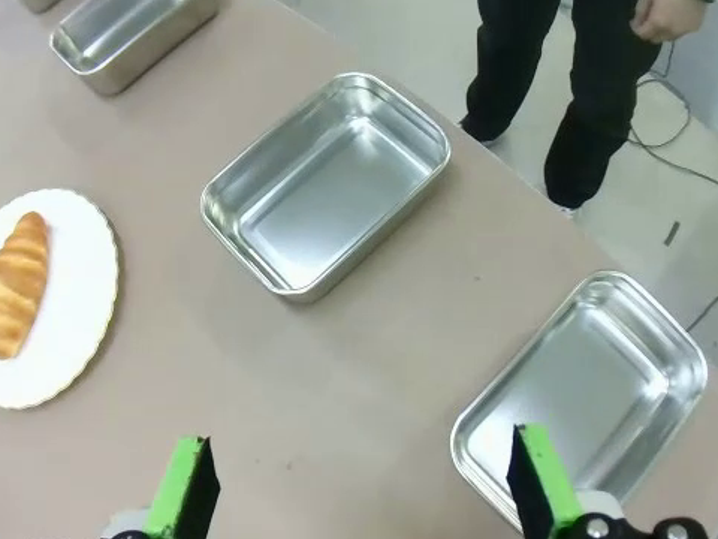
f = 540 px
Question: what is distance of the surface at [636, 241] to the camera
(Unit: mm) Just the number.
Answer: 1339

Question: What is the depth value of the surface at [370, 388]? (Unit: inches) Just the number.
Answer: 16.1

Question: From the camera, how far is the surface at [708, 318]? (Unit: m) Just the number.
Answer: 1.247

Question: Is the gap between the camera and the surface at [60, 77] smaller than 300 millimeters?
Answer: no

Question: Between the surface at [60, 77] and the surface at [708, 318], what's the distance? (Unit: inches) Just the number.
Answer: 59.8

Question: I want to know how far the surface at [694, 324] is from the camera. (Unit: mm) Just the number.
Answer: 1246

